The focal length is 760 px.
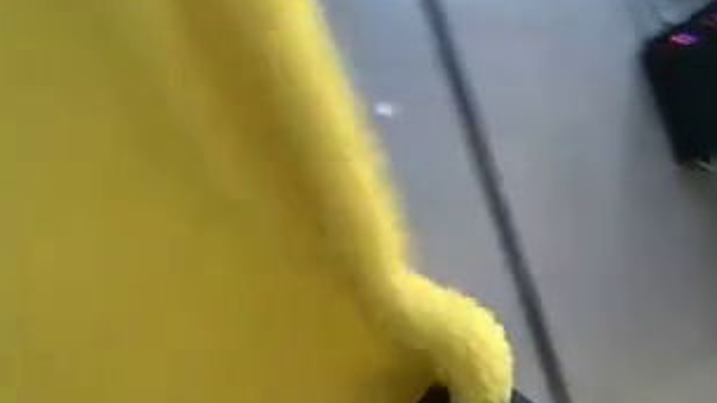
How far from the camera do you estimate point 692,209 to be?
2534 millimetres

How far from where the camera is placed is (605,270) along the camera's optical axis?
2144 mm

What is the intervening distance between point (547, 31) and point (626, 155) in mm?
469

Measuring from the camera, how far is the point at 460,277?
1.81 metres

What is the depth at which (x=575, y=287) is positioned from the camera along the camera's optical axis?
2.04m

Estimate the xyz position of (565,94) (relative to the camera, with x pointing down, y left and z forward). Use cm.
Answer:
(-32.4, -63.9, 234.7)

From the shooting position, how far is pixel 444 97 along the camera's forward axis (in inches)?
79.57

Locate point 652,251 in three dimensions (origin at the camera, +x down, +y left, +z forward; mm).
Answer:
(157, -918, 2317)

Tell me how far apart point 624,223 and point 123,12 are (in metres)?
2.30

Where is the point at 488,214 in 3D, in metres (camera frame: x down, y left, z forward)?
(0.035, -0.337, 1.953)

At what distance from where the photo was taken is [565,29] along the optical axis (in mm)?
2494

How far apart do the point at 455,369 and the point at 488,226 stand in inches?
73.70

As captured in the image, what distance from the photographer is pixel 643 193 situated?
2.40m

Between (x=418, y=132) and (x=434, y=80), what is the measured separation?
0.614 feet

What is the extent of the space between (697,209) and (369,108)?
53.39 inches

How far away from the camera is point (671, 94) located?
2.67m

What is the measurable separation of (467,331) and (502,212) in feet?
6.34

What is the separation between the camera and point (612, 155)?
2382mm
